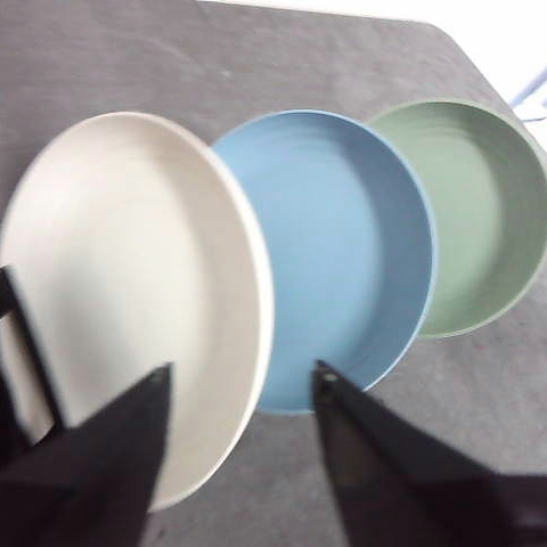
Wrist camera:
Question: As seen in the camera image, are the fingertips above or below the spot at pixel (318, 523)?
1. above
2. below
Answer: 1

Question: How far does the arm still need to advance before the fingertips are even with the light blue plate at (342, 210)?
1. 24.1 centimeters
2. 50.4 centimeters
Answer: 1

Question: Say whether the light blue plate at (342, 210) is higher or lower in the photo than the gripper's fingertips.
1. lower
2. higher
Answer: 2

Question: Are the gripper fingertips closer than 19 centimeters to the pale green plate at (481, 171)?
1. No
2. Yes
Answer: 1

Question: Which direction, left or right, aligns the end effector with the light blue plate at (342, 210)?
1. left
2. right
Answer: 2

